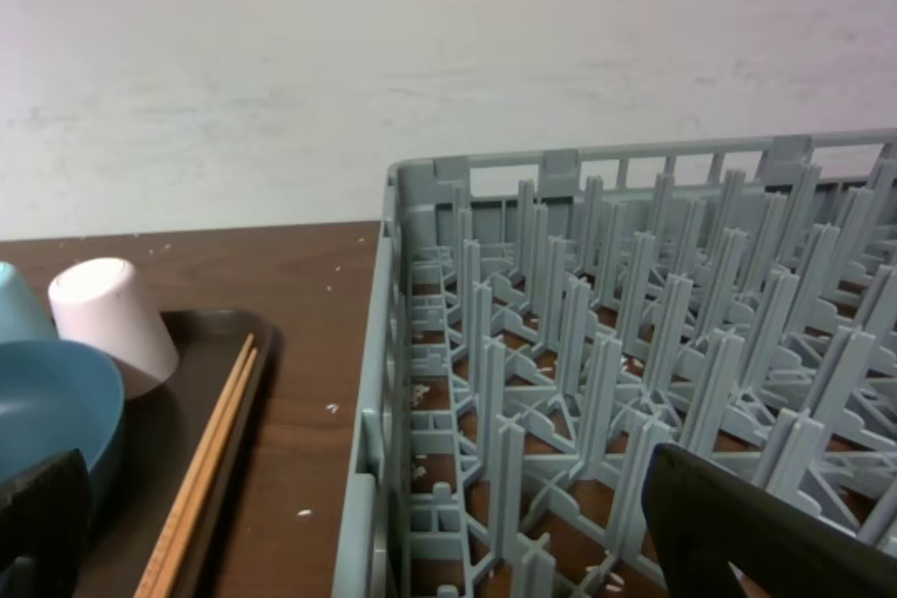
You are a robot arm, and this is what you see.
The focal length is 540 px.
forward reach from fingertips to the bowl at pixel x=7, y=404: 22 centimetres
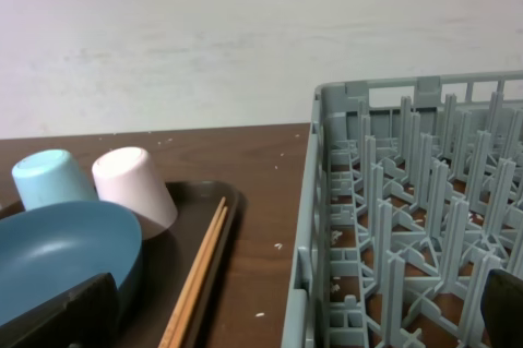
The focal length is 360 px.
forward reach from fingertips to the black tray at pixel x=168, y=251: 22 centimetres
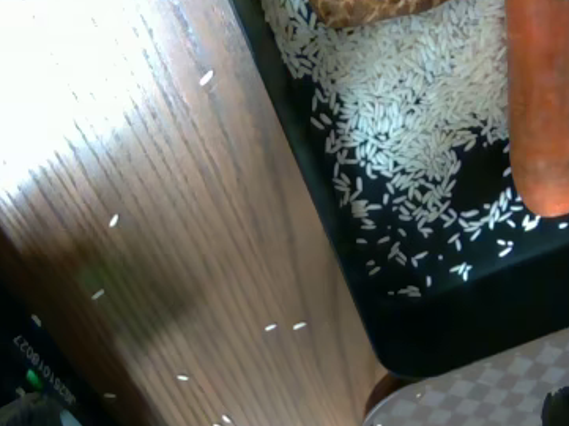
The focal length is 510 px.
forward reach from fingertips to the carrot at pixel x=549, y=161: 12 centimetres
